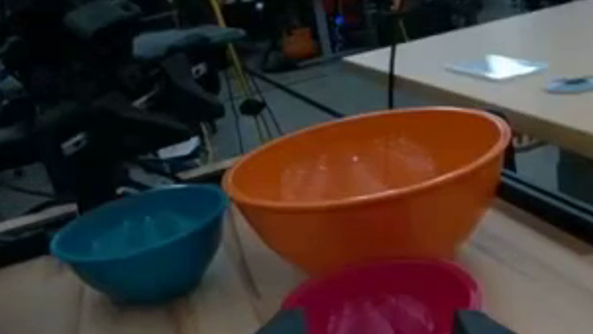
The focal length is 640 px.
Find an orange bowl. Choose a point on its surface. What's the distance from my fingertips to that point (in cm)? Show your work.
Where the fingertips would meet: pixel (379, 333), depth: about 10.9 cm
Orange bowl: pixel (362, 211), depth: about 39.9 cm
Ahead = object depth - fingertip depth = 39.9 - 10.9 = 29.0 cm
Right of the fingertips: about 1.8 cm
Down from the fingertips: about -2.7 cm
Total distance = sqrt(ahead^2 + right^2 + down^2) = sqrt(29.0^2 + 1.8^2 + (-2.7)^2) = 29.2 cm
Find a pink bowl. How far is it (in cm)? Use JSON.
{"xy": [379, 305], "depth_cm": 41.3}
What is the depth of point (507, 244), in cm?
50.6
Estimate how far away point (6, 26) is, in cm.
54.9
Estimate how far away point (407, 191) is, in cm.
39.6
